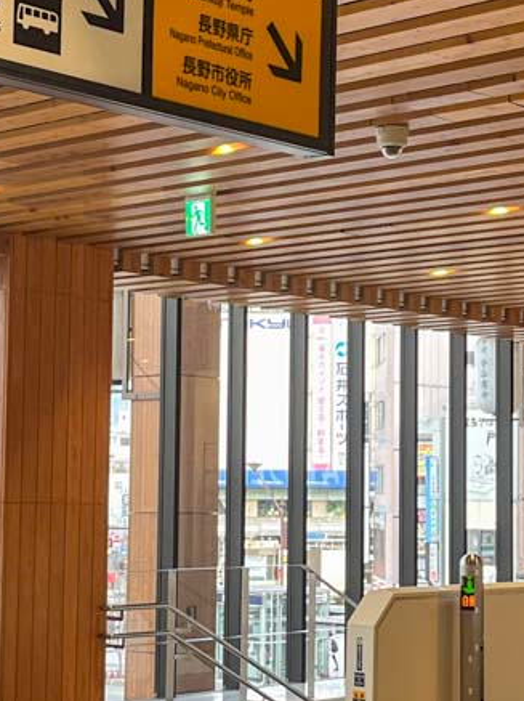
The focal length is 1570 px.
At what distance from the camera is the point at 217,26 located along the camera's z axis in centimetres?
380

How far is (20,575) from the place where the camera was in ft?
34.7

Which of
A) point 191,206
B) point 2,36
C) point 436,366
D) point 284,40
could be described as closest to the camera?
point 2,36

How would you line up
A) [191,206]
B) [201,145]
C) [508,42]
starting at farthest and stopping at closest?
[191,206], [201,145], [508,42]

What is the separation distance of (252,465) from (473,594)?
6534 mm

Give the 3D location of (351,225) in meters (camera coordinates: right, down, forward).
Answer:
(0.59, -0.82, 10.29)

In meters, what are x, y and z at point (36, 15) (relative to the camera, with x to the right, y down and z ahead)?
(-0.49, -0.72, 3.41)

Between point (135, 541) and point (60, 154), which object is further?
point (135, 541)

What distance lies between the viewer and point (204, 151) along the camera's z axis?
26.7ft

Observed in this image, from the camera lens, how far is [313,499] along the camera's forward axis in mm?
16009

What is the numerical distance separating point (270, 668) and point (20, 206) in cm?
600

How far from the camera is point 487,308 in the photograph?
14678 millimetres

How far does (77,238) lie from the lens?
11.0 metres

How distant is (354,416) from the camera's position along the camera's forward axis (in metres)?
16.5

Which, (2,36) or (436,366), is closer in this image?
(2,36)

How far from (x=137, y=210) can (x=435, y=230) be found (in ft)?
6.61

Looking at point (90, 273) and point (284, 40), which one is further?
point (90, 273)

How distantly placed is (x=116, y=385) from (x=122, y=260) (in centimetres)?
312

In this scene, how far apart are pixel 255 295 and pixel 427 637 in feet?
15.5

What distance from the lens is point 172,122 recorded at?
149 inches

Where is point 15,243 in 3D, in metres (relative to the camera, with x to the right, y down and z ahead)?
(-1.69, -0.73, 10.78)

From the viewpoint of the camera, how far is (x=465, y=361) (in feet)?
59.7

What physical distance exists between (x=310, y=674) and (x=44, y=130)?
6.95 metres
